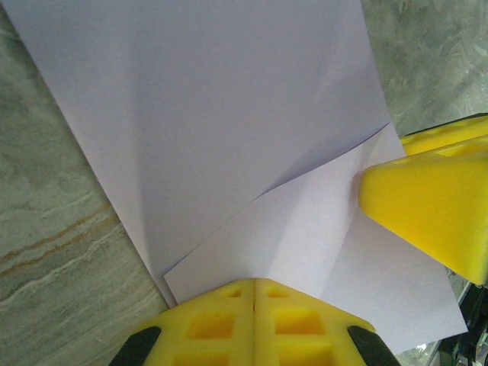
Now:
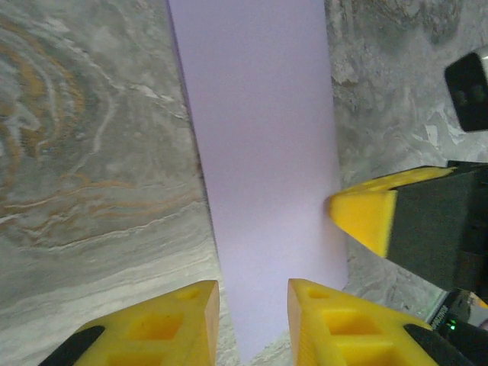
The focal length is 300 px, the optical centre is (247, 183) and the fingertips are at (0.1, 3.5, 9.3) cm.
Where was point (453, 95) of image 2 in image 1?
out of view
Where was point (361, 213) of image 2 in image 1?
[430, 200]
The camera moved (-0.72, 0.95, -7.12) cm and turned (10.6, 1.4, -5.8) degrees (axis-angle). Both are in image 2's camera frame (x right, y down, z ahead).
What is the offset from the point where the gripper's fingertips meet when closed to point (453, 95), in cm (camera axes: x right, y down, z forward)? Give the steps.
Match in image 1: out of view, so can't triangulate
Depth by eye ≈ 17.4 cm
Right of the camera ≈ 12.1 cm
Down from the camera ≈ -5.2 cm
Offset = (right, down, depth) − fingertips = (12.1, -5.2, 17.4) − (0.1, 3.5, 9.3) = (12.0, -8.7, 8.1) cm
Between the fingers? no
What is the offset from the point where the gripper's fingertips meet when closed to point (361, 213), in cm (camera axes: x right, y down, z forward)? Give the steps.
Match in image 1: (430, 200)
Lens distortion: small
Corrected for the turn = (430, 200) rotated by (-10.6, -1.4, 5.8) degrees = (421, 275)
Parallax in y = 275 − 213 = 62 px
Pixels from centre = 275 − 183 = 92 px
Depth = (focal length × move down − pixels from centre × move ahead) / parallax = (300 × 0.95 − 92 × (-7.12)) / 62 = (285 − (-655.04)) / 62 = 940.04 / 62 = 15.2 cm
Right of the camera = (x − centre x) × depth / focal length = (361 − 247) × 15.2 / 300 = 5.8 cm
Down from the camera = (y − centre y) × depth / focal length = (213 − 183) × 15.2 / 300 = 1.5 cm
Offset = (right, down, depth) − fingertips = (5.8, 1.5, 15.2) − (0.1, 3.5, 9.3) = (5.7, -2.0, 5.9) cm
Between the fingers? no
